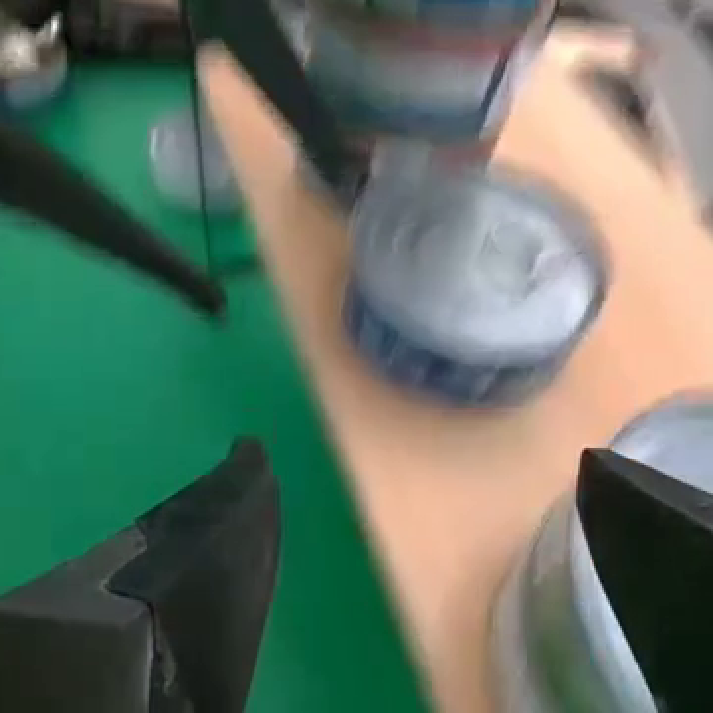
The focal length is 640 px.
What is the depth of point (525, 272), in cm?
20.5
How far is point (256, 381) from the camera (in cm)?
38.6
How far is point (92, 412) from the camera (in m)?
0.358
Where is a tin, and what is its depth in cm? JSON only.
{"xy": [476, 290], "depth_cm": 19.8}
